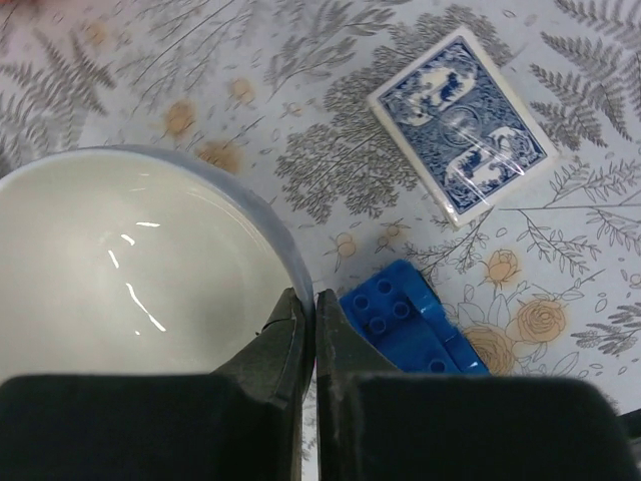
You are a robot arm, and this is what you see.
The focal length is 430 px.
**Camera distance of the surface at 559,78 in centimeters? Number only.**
24.5

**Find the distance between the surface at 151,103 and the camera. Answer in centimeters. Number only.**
28.0

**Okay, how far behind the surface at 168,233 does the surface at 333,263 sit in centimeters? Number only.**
10.9

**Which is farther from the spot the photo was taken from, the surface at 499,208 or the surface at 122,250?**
surface at 499,208

